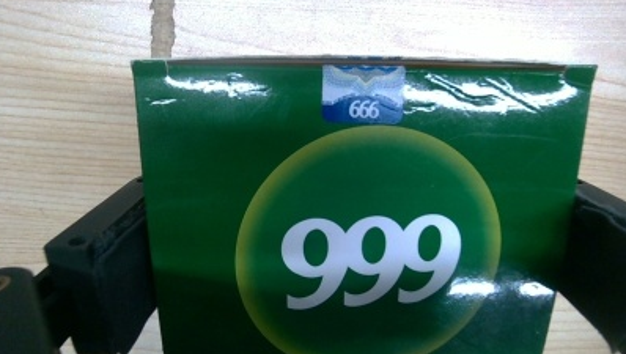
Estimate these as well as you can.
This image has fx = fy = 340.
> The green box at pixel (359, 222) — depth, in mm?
The green box at pixel (359, 222) sits about 62 millimetres away.
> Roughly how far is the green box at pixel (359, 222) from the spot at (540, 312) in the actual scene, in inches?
1.7 inches
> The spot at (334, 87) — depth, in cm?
The spot at (334, 87) sits about 5.7 centimetres away.
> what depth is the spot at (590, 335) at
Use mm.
176 millimetres, roughly.
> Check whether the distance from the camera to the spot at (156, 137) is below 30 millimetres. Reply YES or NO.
NO
